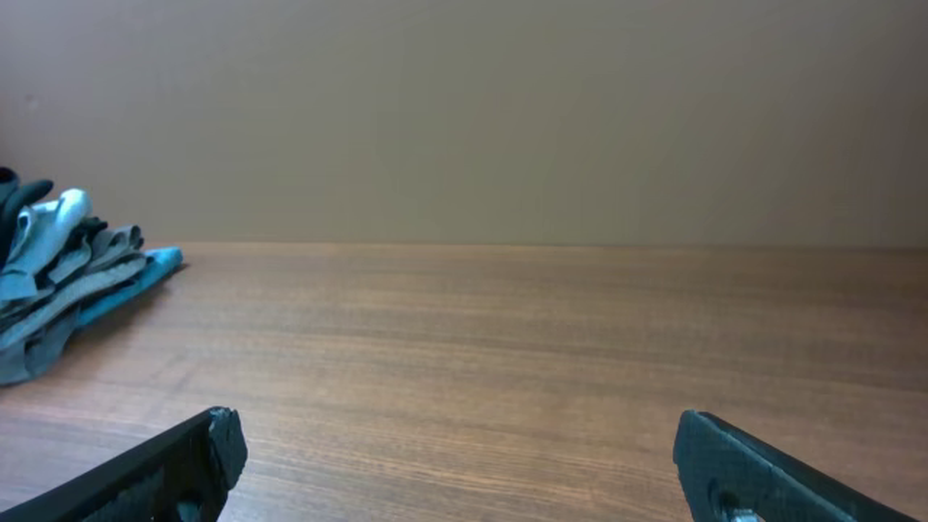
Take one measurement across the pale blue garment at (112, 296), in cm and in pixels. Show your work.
Physical size ≈ 16.3 cm
Edges: (76, 323), (177, 248)
Apparent size = √((177 - 76)² + (323 - 248)²) = 126 px
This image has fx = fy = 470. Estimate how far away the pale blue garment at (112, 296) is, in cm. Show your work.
Distance from the camera = focal length × physical size / apparent size = 470 × 16.3 / 126 = 60.8 cm
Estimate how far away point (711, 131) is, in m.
0.510
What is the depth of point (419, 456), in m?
0.327
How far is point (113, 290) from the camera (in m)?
0.574
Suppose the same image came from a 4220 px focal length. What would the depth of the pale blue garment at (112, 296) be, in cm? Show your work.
Distance from the camera = focal length × physical size / apparent size = 4220 × 16.3 / 126 = 545.9 cm
